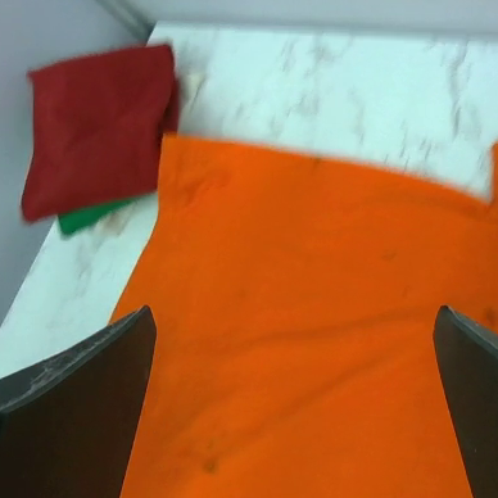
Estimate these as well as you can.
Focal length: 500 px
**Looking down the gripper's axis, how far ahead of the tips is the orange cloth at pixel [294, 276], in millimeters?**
220 millimeters

